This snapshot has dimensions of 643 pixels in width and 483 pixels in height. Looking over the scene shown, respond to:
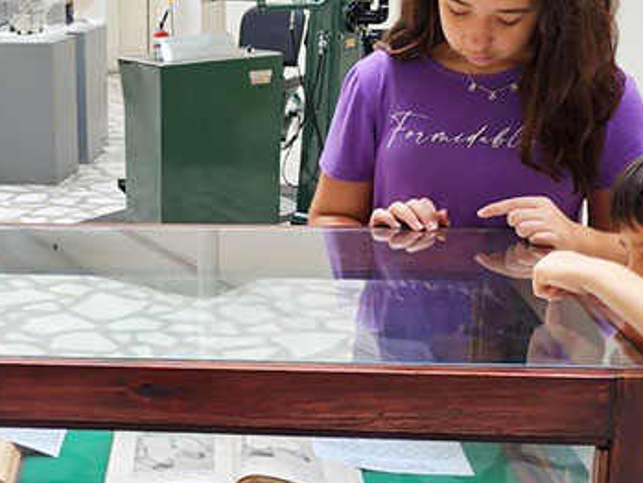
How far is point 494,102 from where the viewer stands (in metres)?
1.42

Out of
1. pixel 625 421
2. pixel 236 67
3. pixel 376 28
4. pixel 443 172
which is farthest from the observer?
pixel 376 28

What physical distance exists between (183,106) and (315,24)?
2.11 feet

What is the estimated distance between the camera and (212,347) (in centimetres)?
83

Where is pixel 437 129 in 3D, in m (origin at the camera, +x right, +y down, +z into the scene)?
(0.15, -0.15, 1.43)

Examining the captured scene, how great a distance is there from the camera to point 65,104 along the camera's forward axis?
573 cm

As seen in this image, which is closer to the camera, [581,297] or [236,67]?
[581,297]

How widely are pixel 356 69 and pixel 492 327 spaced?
0.71 meters

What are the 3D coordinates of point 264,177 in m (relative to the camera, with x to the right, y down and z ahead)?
(-0.23, -0.26, 4.41)

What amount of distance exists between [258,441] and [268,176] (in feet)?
11.6

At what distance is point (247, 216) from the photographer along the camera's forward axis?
440cm

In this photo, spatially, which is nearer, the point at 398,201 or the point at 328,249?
the point at 328,249

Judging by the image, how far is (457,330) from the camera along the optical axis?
2.90ft

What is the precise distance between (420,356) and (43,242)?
56cm

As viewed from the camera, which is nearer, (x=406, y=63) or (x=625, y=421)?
(x=625, y=421)

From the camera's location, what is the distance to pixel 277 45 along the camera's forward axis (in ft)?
21.2

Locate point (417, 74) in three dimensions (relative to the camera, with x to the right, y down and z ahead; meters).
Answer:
(0.13, -0.23, 1.45)

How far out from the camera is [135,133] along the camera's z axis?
418cm

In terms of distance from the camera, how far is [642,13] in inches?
203

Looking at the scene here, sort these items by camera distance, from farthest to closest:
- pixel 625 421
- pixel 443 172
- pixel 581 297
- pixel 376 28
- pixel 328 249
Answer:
pixel 376 28
pixel 443 172
pixel 328 249
pixel 581 297
pixel 625 421

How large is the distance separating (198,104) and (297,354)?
3.39 meters

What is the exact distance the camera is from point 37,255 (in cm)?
117

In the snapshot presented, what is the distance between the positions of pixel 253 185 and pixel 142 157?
474mm
